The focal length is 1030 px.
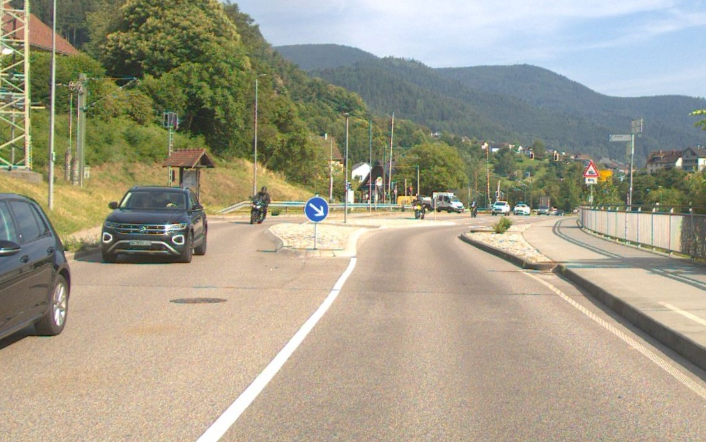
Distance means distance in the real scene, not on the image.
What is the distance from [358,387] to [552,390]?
5.08 feet

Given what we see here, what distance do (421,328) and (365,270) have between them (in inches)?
348

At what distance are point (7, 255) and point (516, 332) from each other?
207 inches

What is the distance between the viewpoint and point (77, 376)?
28.8 feet

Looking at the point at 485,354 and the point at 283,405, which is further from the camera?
the point at 485,354

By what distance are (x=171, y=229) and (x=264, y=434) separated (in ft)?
52.3

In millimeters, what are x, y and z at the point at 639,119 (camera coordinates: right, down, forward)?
(8959, -3039, 31612)

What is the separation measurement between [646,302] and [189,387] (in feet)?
23.9

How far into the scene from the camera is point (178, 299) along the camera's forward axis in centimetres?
1510

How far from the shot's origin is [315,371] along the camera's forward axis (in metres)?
8.99

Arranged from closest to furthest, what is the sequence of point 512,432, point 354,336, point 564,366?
point 512,432 < point 564,366 < point 354,336

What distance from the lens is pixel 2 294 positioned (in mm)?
9440

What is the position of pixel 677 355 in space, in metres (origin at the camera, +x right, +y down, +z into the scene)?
(3.21, 1.28, 10.01)

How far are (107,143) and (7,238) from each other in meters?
71.5

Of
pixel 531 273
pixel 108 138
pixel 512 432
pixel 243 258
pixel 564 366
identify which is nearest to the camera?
pixel 512 432

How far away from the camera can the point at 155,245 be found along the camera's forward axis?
22261 millimetres

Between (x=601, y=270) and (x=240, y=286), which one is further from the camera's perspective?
(x=601, y=270)

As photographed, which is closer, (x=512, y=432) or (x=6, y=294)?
(x=512, y=432)

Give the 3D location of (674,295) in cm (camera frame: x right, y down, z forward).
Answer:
(452, 101, 1420)

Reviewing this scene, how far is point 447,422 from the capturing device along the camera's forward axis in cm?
701

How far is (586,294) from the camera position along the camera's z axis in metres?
16.6

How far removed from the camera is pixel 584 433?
658 centimetres

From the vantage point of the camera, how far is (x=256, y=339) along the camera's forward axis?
35.9ft
